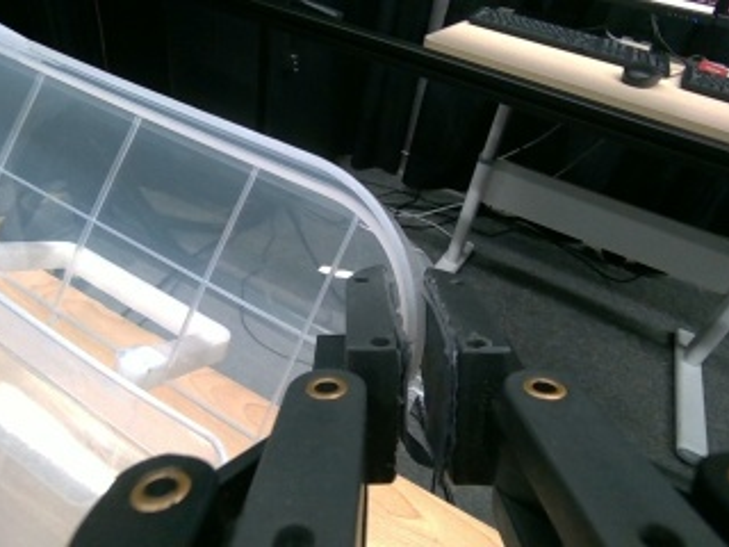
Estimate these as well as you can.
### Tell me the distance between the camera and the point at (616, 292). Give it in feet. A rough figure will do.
6

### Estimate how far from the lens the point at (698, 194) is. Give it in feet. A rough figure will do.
5

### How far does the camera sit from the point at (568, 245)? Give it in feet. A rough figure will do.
6

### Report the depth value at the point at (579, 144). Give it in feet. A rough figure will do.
5

